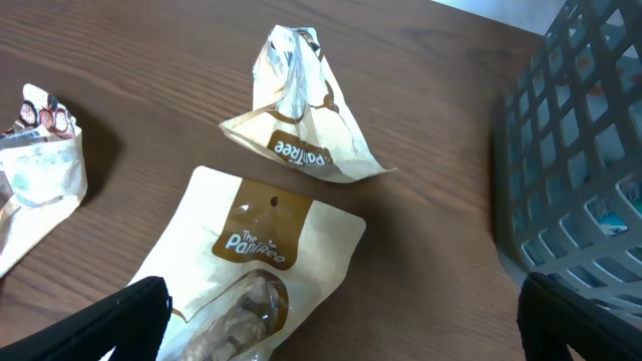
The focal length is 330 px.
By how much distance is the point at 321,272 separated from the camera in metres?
0.223

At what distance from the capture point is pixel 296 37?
337 mm

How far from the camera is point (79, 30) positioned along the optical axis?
1.213 feet

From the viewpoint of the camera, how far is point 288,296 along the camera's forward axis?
210 mm

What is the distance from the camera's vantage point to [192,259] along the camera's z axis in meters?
0.248

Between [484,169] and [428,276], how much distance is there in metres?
0.137

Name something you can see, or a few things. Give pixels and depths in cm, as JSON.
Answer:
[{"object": "flat brown pouch", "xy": [263, 263], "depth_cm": 22.8}, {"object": "basket", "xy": [562, 159], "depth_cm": 20.7}]

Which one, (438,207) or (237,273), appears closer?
(237,273)

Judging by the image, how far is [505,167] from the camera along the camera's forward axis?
298 mm

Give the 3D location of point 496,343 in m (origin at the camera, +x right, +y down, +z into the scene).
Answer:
(0.134, 0.125, 0.250)

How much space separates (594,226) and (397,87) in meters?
0.253

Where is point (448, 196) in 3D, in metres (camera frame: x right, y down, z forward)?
(0.122, 0.014, 0.314)

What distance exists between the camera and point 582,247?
0.628 ft

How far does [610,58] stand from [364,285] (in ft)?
0.706

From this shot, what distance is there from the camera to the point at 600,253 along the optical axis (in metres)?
0.182

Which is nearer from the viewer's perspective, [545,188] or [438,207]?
[545,188]

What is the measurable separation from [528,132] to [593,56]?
2.93 inches

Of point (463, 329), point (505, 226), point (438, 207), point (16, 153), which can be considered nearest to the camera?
point (16, 153)
